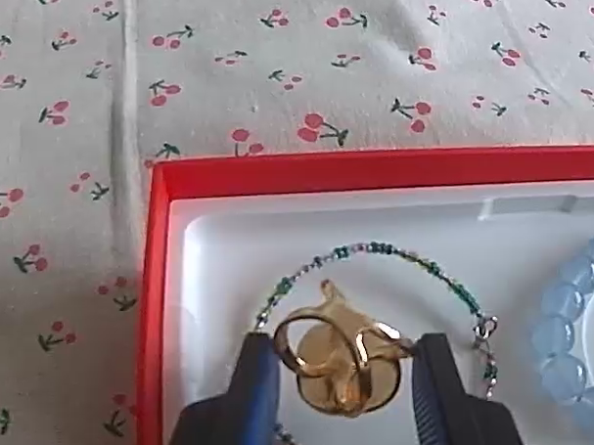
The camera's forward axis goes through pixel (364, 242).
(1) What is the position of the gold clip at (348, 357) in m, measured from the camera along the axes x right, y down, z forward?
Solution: 0.001, 0.032, 0.121
